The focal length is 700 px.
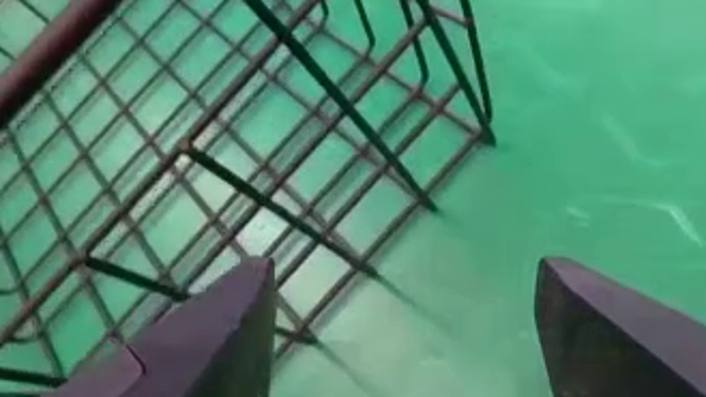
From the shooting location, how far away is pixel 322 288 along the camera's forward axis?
0.206 metres

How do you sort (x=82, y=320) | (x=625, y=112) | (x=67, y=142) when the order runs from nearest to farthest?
1. (x=625, y=112)
2. (x=82, y=320)
3. (x=67, y=142)

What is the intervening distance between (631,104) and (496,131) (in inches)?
1.47

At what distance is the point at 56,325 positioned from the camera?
253mm

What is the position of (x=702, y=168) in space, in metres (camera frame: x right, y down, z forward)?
(0.086, -0.007, 0.169)

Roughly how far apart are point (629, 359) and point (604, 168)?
0.111 meters

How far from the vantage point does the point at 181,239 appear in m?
0.244

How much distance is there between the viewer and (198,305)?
85mm

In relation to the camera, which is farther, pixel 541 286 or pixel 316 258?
pixel 316 258

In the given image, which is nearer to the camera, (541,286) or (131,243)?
(541,286)

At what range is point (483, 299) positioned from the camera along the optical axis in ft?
0.595

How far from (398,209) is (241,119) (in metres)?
0.082

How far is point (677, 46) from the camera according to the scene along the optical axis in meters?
0.186

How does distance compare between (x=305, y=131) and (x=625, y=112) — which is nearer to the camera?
(x=625, y=112)

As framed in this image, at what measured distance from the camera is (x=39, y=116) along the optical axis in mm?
325

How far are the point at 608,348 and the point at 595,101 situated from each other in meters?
0.121

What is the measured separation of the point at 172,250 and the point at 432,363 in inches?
4.22

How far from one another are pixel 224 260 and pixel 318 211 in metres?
0.036

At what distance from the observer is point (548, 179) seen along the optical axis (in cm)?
18.7

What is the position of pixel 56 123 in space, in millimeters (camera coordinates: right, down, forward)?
(-134, -34, 316)

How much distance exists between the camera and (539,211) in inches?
7.27

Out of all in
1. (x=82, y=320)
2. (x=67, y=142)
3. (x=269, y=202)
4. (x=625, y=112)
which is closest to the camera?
(x=269, y=202)

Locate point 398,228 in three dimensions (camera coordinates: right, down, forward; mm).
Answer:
(13, 9, 203)
